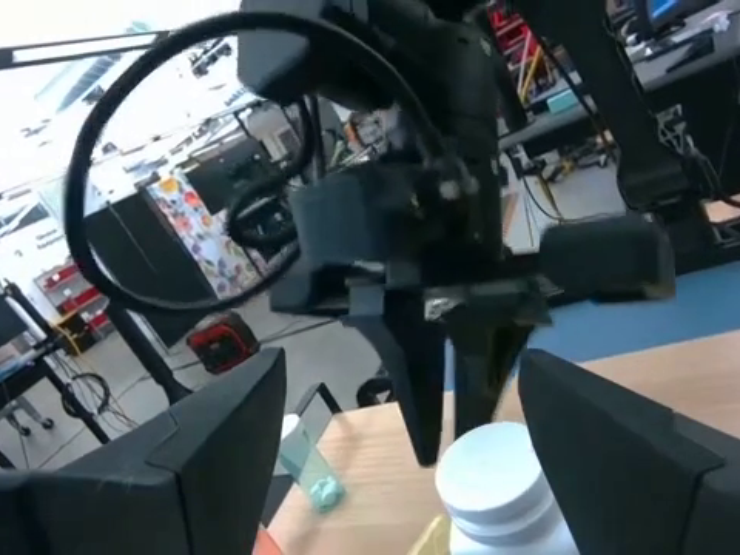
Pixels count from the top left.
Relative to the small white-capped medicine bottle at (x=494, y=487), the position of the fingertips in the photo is higher.
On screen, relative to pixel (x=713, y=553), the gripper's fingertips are higher.
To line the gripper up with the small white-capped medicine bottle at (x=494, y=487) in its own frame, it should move 0.039m to the right and 0.078m down.
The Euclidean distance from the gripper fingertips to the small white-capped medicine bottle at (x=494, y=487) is 0.100m.
